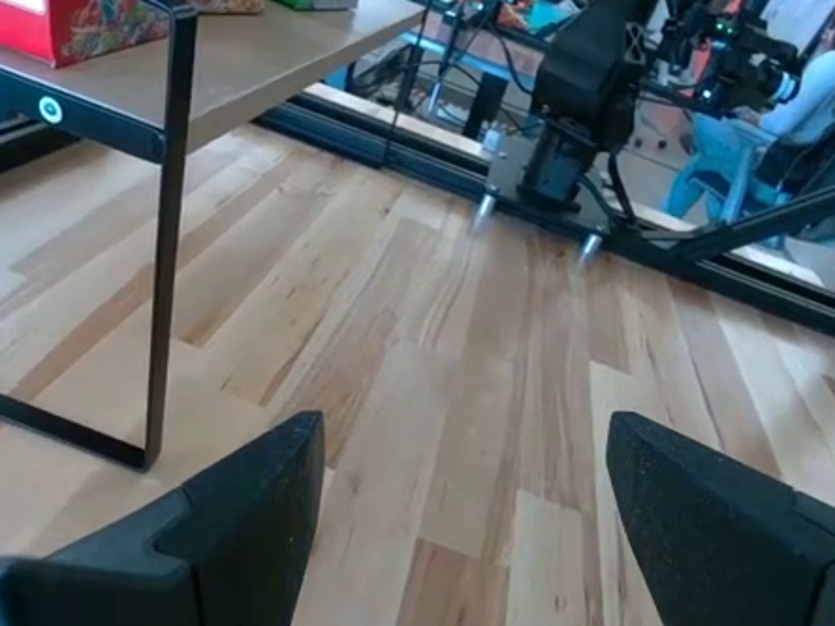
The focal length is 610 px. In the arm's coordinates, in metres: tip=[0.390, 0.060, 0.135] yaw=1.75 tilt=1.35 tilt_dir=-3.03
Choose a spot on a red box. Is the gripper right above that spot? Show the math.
Red box: pixel (63, 27)
Spot straight below the gripper: below the picture
Error right in the picture ~ -0.128 m
Error up in the picture ~ 0.119 m
Picture right, in the arm's axes = (cos(yaw), sin(yaw)) = (cos(1.75), sin(1.75)) = (-0.178, 0.984)
Picture up, in the arm's axes = (-sin(yaw), cos(yaw)) = (-0.984, -0.178)
Move = error right * picture right + error up * picture up = -0.128 * (-0.178, 0.984) + 0.119 * (-0.984, -0.178) = (-0.094, -0.147) m
New position = tip + move = (0.390, 0.060) + (-0.094, -0.147) = (0.296, -0.087) m
Length of the move = sqrt((-0.094)**2 + (-0.147)**2) = 0.174 m
Lined up (within 0.02 m)? 0.174 >= 0.02, so no
